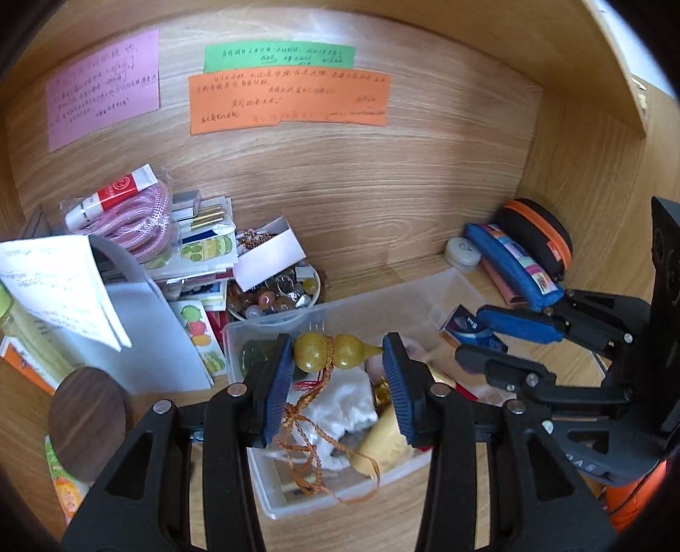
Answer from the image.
With the white pouch @ x=344, y=403 as zero, what's the depth of the white box @ x=269, y=259, in cm?
About 6.4 cm.
With the small yellow-green gourd charm @ x=335, y=351 as zero, what's the depth of the gold bottle @ x=382, y=442, in cm?
About 4.8 cm.
With the spot at x=229, y=262 as zero, what's the depth of the spot at x=482, y=152, in cm?
About 14.6 cm.
Need depth of the spot at x=364, y=396 from the camera. Give it in cm.
About 17.9 cm.
What is the distance between the camera and the spot at x=136, y=358, in cm?
About 17.7 cm.
